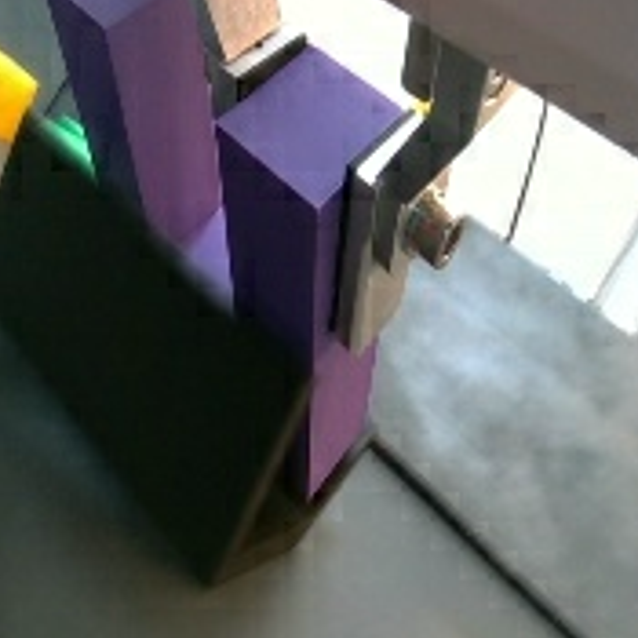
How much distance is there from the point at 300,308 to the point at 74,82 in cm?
9.0

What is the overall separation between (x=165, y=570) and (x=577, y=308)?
15.41 inches

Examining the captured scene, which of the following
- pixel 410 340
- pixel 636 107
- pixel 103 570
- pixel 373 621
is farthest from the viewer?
pixel 410 340

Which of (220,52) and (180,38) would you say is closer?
(220,52)

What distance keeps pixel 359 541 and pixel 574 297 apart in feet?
0.964

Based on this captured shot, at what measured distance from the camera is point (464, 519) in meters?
0.343

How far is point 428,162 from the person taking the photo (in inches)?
4.30

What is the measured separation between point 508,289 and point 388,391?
128mm

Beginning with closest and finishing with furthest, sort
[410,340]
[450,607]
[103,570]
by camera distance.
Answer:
[103,570] → [450,607] → [410,340]

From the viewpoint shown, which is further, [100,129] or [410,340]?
[410,340]

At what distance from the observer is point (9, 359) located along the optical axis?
165 mm

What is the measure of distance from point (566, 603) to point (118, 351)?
28.0 cm

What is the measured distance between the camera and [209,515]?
0.143 meters

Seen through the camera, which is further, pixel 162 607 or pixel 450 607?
pixel 450 607

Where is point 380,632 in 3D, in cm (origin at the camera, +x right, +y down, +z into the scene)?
(2.0, 7.6, 18.2)

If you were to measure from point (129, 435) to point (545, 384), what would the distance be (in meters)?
0.324

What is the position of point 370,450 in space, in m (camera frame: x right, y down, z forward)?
(0.033, 0.064, 0.368)

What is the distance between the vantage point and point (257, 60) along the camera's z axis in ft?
0.424

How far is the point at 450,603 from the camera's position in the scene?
243mm

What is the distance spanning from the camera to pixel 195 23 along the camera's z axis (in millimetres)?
161

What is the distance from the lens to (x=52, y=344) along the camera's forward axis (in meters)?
0.167

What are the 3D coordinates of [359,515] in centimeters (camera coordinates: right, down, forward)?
(1.8, 6.7, 25.6)

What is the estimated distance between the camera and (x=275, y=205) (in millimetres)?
120
